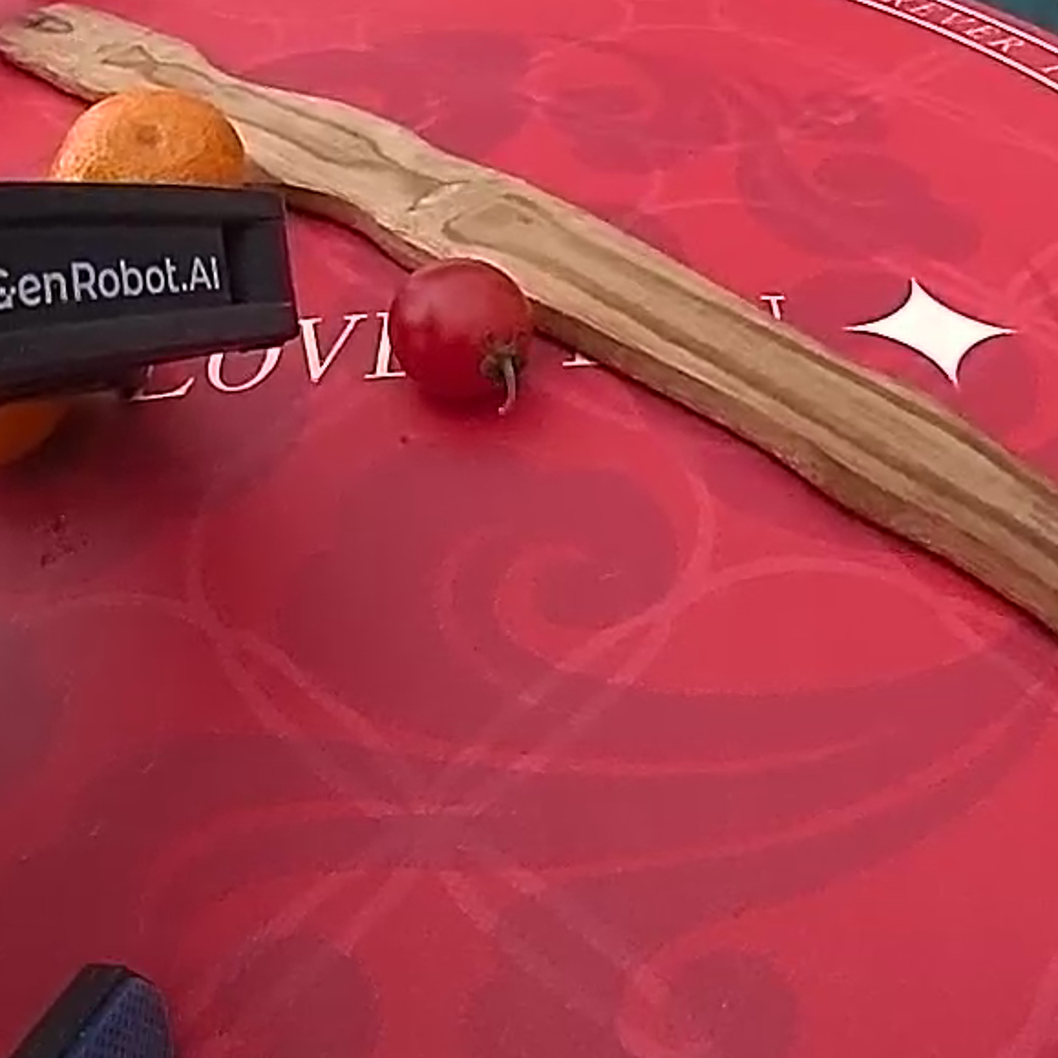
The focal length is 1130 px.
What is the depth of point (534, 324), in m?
0.18
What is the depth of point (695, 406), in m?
0.16
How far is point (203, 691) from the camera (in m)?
0.14
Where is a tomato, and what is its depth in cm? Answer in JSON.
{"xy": [461, 331], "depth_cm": 15.6}
